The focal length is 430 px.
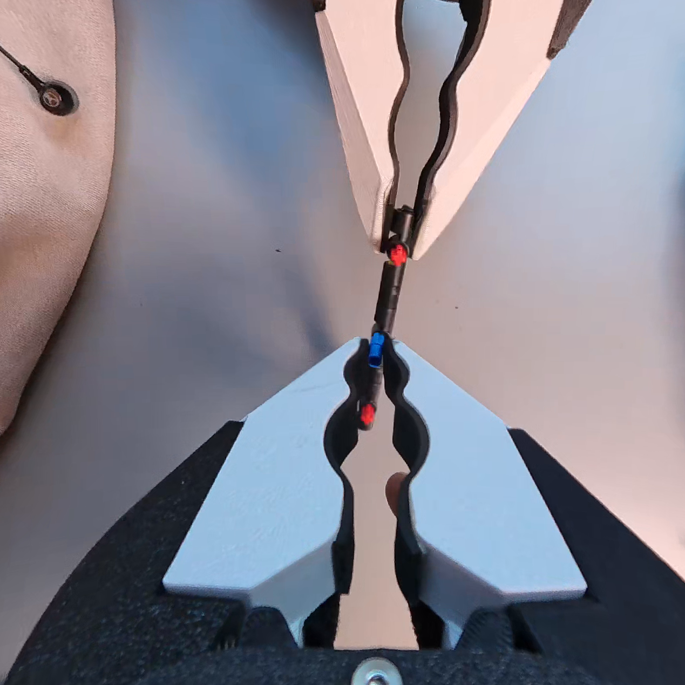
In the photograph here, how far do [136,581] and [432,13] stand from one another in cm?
26.7

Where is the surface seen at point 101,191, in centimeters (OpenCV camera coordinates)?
(-10.4, -6.4, 21.0)

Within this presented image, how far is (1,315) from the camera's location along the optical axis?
184mm

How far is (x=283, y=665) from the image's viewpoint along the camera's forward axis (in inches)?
1.91

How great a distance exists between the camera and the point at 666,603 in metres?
0.054

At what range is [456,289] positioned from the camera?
204mm

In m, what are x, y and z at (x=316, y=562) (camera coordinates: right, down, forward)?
(-0.004, 0.035, 0.066)

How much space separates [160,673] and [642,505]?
21.1 centimetres

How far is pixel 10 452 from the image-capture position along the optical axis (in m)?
0.197

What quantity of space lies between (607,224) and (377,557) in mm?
192

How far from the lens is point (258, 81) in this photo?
0.225 metres

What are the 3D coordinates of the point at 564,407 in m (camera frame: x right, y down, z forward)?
(0.105, 0.031, 0.192)

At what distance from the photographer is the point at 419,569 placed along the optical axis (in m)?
0.068

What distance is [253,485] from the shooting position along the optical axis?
0.262ft

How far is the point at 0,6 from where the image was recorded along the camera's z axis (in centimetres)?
18.8
